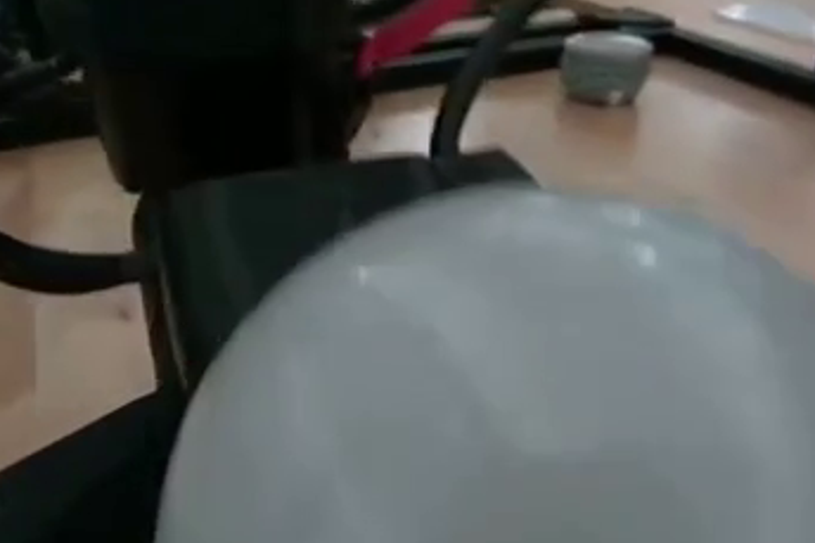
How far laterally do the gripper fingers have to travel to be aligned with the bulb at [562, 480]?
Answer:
right: 5 millimeters
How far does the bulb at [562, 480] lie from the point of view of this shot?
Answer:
54 millimeters
